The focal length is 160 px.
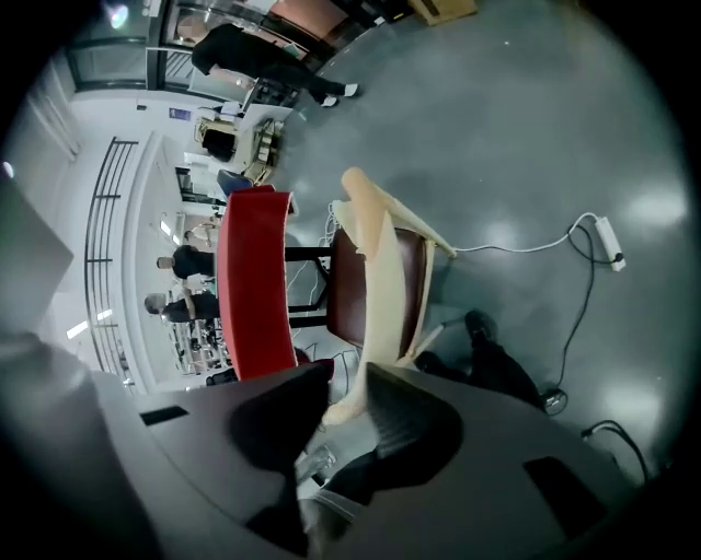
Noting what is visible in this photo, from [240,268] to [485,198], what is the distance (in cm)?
99.6

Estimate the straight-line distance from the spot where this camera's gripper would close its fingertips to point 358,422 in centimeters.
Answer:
143.4

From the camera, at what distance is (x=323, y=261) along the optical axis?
1314 mm

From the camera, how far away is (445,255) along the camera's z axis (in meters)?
0.700

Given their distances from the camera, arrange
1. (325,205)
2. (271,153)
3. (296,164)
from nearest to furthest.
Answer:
(325,205), (296,164), (271,153)

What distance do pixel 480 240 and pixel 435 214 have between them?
0.243 meters

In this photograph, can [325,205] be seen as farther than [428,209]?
Yes

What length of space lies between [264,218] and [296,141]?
6.934 ft

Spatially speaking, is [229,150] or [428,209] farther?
[229,150]

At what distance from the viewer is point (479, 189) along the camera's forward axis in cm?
55.7

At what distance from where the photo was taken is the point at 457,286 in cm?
66.7

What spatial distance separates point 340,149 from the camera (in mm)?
1172

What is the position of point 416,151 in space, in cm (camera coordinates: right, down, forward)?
(39.6, -73.9, 74.2)

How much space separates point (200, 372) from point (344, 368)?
12.689 feet

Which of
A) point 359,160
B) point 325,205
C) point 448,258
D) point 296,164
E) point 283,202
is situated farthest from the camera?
point 296,164

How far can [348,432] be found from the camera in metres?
1.158

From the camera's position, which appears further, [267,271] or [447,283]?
[447,283]

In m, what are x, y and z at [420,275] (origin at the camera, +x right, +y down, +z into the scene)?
(0.184, -0.020, 0.391)

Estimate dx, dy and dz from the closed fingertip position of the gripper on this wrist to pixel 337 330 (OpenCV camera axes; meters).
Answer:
(-0.023, 0.125, 0.495)

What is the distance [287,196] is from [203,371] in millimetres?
4463

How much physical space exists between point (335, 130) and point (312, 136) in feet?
1.499

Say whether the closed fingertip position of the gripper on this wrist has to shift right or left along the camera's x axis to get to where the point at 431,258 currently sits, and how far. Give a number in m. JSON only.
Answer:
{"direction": "right", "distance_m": 0.224}

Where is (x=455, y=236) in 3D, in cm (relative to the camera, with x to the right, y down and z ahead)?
(49.7, -21.2, 66.1)

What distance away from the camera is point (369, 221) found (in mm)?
157

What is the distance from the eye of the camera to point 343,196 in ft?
3.784

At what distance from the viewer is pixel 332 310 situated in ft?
2.040

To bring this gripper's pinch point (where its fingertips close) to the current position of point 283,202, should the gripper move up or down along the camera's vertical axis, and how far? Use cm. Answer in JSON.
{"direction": "up", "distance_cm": 32.8}
